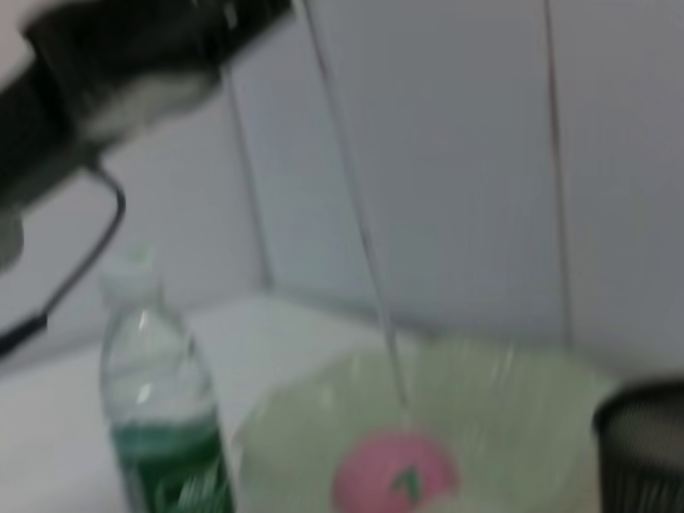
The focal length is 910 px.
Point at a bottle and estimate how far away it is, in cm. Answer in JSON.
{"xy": [162, 464], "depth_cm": 46.6}
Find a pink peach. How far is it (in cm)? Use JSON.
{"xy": [395, 485], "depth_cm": 46.6}
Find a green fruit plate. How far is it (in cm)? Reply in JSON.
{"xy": [515, 420], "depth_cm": 56.4}
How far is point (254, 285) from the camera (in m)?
1.012
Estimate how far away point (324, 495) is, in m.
0.540
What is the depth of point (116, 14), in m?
0.304
